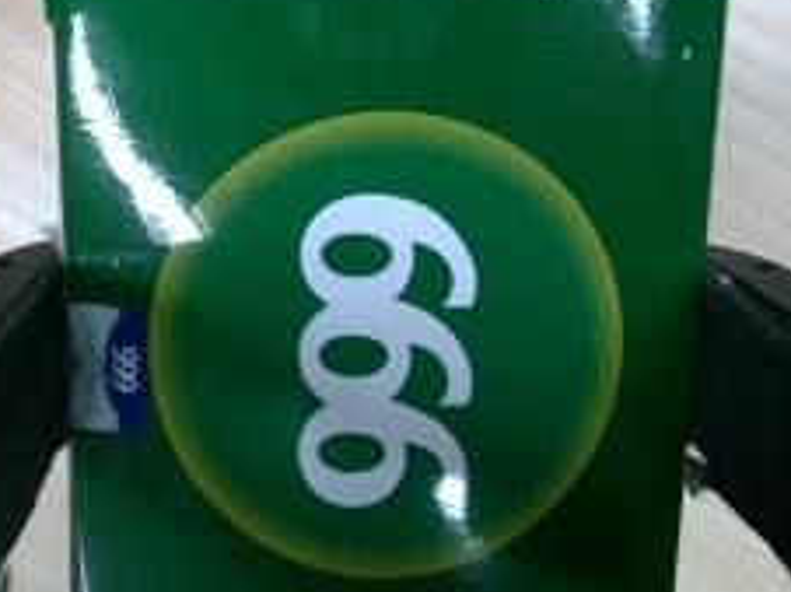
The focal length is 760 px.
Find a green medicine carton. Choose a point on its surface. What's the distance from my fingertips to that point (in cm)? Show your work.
Where the fingertips would meet: at (359, 271), depth ≈ 11.2 cm
Green medicine carton: at (386, 152), depth ≈ 8.4 cm
Ahead = object depth − fingertip depth = 8.4 − 11.2 = -2.8 cm
Right of the fingertips ≈ 0.1 cm
Down from the fingertips ≈ -1.5 cm
Distance = √(ahead² + right² + down²) = √((-2.8)² + 0.1² + (-1.5)²) = 3.2 cm
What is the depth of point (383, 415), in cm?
8.8
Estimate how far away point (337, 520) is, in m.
0.090
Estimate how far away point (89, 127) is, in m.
0.086
